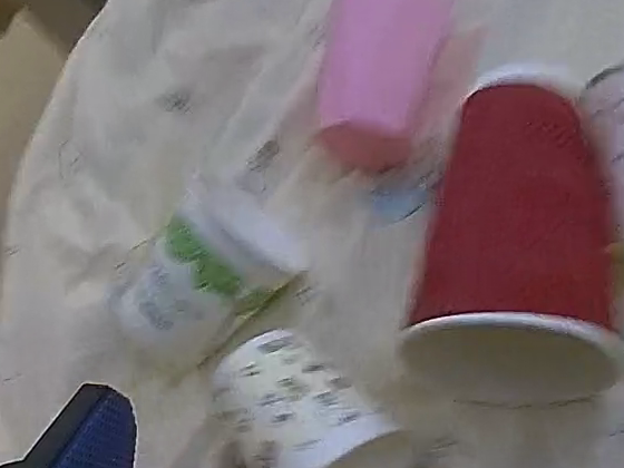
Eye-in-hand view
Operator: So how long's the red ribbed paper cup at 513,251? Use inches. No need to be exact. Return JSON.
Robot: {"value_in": 6}
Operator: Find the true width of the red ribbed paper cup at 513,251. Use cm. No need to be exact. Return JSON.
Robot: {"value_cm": 7}
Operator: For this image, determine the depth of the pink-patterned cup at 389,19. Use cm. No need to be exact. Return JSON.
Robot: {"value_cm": 36}
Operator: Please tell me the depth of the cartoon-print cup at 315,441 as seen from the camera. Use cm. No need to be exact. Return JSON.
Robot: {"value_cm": 24}
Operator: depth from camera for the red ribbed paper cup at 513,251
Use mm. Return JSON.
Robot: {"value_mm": 236}
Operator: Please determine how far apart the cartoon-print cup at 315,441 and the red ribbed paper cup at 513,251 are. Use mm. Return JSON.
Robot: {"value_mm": 101}
